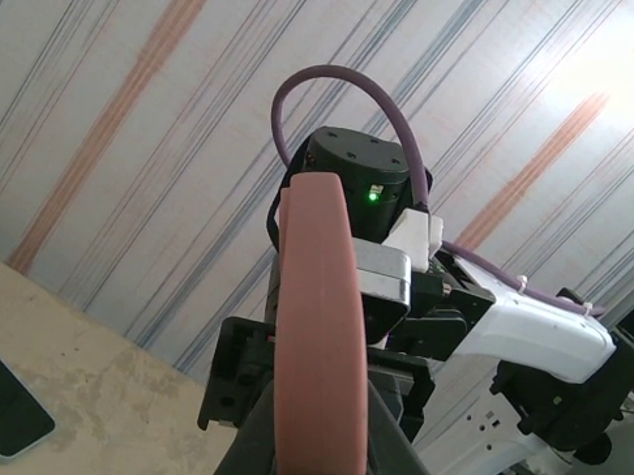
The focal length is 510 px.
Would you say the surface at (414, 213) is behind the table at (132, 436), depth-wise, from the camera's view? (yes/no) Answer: No.
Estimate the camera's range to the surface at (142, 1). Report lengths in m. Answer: 0.649 meters.
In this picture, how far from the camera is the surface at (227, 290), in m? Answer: 0.795 meters.
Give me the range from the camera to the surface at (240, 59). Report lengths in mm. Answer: 680 millimeters.
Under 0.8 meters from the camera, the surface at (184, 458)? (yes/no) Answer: Yes.
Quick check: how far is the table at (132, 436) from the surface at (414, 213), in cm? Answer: 53.9 centimeters.
